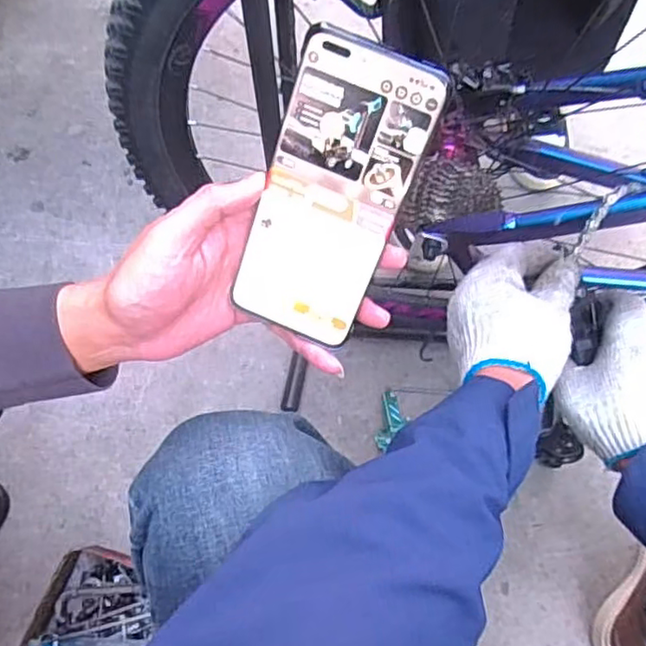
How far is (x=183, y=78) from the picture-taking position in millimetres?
562

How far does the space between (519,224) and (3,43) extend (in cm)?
97.2

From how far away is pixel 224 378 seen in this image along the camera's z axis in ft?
2.902

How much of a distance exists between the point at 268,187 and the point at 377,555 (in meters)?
0.196

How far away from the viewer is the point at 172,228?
1.074ft

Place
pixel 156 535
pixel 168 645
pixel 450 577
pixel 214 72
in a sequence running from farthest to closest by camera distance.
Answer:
pixel 214 72, pixel 156 535, pixel 450 577, pixel 168 645

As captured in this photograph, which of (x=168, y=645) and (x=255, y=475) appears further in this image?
(x=255, y=475)

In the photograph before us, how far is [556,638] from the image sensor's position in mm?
780

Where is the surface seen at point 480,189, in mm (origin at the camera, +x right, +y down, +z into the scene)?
(147, -125, 585)

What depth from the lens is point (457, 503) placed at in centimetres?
32.9

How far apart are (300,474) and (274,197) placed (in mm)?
155

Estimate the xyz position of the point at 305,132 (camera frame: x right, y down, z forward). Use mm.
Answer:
(-9, -97, 319)

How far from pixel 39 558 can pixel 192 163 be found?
20.60 inches

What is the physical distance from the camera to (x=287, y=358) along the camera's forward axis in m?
0.884

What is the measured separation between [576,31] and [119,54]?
2.099 ft

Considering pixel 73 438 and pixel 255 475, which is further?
pixel 73 438

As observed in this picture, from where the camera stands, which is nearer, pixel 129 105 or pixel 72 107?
pixel 129 105

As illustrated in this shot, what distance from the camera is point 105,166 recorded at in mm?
996

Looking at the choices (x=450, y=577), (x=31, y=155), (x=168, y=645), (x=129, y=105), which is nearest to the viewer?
(x=168, y=645)

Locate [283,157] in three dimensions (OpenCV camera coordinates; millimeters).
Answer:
(-21, -87, 328)

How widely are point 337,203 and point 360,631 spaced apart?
0.207m

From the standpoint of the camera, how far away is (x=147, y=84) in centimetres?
55.2

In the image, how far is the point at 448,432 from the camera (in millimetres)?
360
